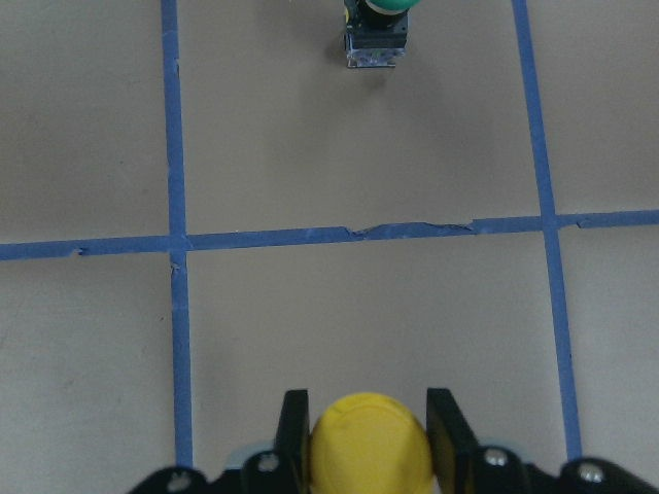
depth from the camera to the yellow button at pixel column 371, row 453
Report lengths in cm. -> About 14.2 cm from the camera.
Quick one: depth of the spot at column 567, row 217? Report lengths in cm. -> Depth: 31.6 cm.
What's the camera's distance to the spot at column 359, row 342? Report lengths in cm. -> Roughly 29.8 cm.
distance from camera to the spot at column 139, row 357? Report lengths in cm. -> That's 28.8 cm.
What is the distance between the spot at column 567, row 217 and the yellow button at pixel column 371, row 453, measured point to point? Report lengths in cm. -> Just about 24.0 cm.
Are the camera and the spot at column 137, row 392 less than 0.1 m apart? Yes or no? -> No.
